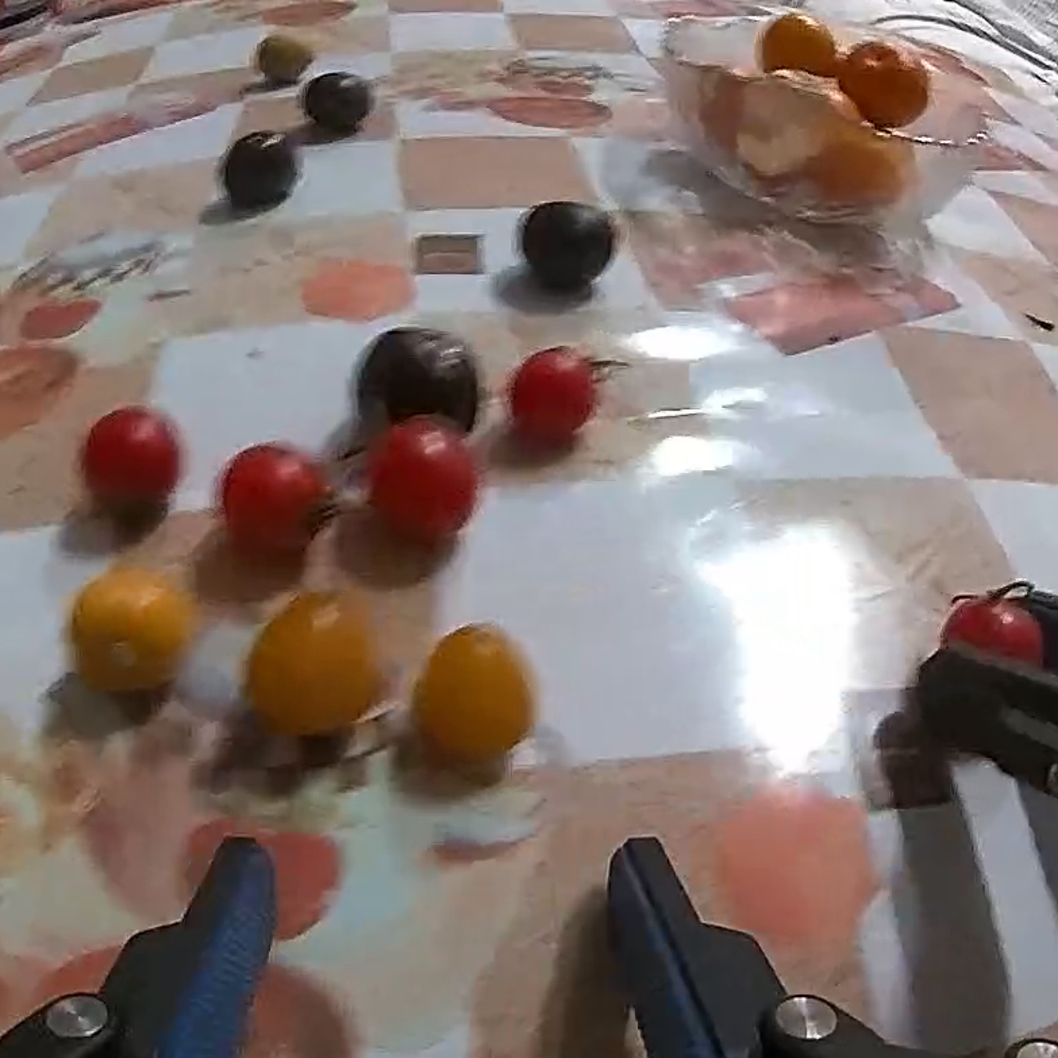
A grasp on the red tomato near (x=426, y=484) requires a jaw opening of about 21 mm.
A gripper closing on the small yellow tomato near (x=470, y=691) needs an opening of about 18 mm.
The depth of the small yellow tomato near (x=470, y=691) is 125 mm.
